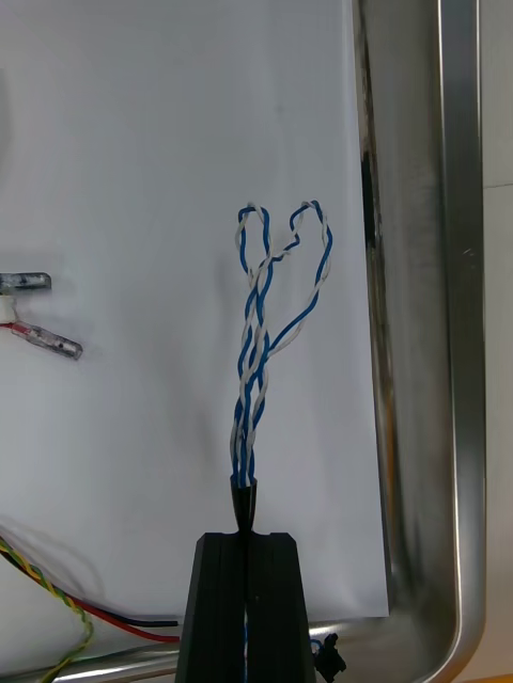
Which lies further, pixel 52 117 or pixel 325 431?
pixel 325 431

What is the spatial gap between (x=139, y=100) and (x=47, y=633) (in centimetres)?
20.3

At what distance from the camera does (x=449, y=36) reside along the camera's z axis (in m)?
0.102

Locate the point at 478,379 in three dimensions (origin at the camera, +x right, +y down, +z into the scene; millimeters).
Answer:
(69, 11, 125)

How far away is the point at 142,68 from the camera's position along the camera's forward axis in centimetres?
12.3

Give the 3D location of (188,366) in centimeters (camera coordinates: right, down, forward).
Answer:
(-2.1, 0.9, 14.8)

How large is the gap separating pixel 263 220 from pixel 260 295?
2.5 cm

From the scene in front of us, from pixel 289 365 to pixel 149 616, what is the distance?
0.398 ft

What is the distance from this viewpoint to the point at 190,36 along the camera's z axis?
122mm

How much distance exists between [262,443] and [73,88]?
0.131 meters

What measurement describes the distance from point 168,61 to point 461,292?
0.357 feet

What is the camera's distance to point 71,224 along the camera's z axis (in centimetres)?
13.3

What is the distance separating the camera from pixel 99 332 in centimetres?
14.2

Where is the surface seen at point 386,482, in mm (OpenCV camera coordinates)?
(55, 56, 166)

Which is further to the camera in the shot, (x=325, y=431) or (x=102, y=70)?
(x=325, y=431)

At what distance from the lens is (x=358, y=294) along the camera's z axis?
147 millimetres

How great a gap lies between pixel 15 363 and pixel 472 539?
6.49 inches

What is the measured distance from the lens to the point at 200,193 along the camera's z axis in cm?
13.4

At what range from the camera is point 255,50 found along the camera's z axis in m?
0.125

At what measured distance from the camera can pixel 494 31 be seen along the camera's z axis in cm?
13.1

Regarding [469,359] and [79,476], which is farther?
[79,476]
